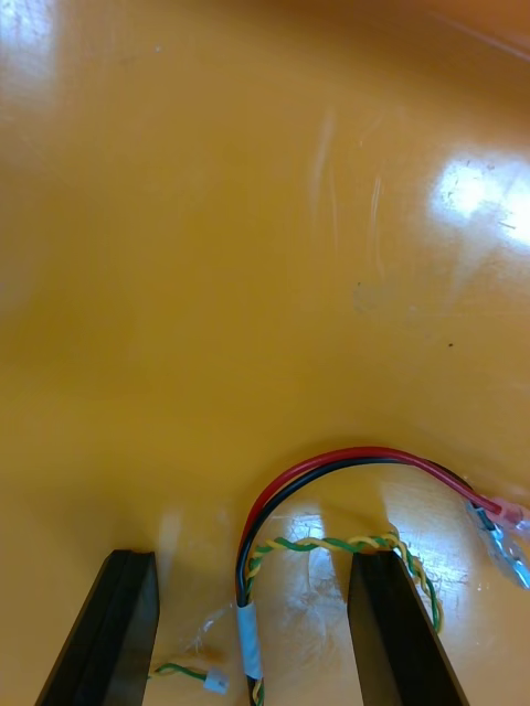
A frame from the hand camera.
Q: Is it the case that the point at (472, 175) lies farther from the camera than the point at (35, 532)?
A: No
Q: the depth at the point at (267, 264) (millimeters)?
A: Roughly 79 mm
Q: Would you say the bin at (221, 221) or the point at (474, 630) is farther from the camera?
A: The point at (474, 630)
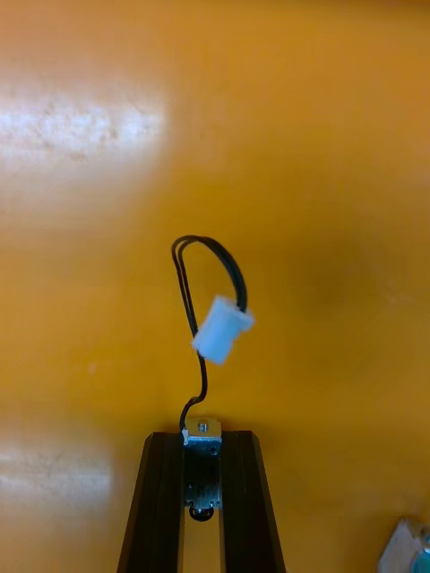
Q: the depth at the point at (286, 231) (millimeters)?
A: Roughly 92 mm
